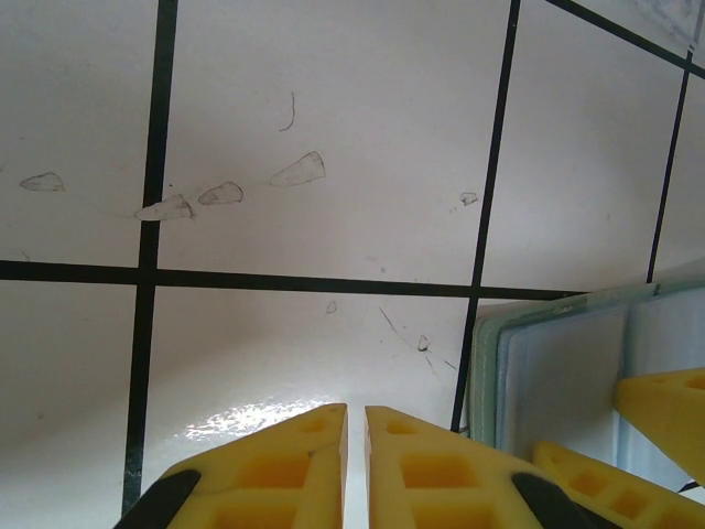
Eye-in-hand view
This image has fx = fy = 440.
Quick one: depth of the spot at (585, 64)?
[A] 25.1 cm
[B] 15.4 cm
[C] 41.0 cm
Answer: B
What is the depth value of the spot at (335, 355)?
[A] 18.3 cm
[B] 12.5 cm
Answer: B
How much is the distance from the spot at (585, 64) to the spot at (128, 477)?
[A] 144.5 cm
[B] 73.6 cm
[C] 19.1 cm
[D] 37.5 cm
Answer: C
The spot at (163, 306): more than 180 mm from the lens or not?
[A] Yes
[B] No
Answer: B
